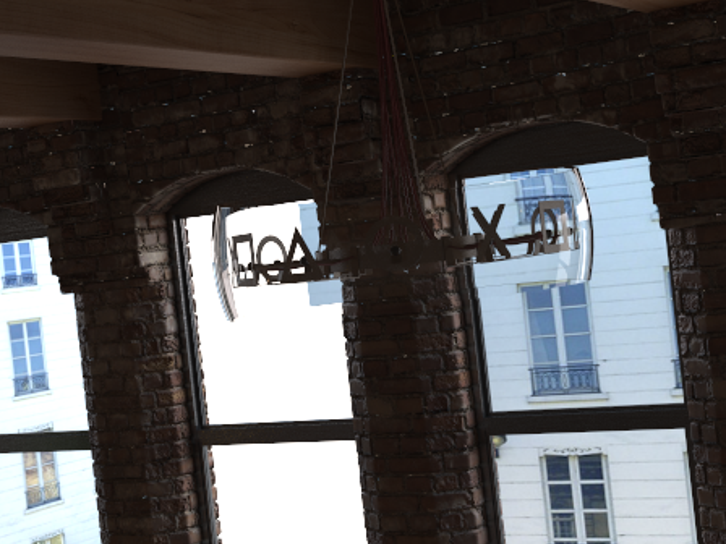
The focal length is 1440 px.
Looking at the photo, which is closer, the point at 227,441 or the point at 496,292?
the point at 496,292

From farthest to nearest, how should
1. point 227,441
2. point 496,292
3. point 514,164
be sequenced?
point 227,441 → point 514,164 → point 496,292

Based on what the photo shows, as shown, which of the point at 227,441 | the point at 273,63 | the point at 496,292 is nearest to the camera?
the point at 496,292

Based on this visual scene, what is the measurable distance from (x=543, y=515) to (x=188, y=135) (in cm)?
216

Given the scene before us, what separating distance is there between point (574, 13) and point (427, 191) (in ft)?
8.48

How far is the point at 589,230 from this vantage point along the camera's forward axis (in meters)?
2.93

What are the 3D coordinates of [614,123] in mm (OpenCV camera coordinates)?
(890, -525, 5008)

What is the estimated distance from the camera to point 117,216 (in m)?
6.39

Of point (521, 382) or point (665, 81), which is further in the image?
point (521, 382)

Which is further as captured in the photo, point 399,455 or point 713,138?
point 399,455

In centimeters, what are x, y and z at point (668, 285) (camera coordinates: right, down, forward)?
(112, 5, 519)

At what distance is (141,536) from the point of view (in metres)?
6.48

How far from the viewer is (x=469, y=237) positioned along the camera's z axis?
2.69 m

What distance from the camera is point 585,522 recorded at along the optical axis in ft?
17.8

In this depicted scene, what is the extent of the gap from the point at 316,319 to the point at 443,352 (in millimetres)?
723

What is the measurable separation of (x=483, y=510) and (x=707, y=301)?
1331 mm

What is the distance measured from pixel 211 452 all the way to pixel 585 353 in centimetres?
189

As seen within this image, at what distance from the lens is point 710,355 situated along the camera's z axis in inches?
193

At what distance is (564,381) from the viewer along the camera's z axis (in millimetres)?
5465

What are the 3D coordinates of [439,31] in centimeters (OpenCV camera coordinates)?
(29, -91, 539)

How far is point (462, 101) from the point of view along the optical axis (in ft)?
17.6

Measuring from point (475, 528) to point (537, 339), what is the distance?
2.56ft

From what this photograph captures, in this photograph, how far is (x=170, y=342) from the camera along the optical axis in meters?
6.44
